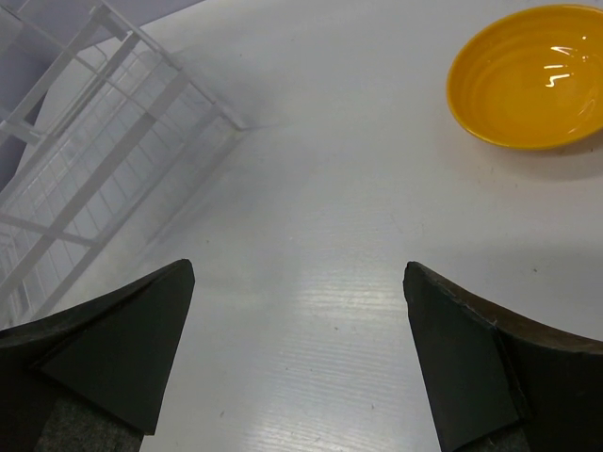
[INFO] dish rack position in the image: (85, 160)
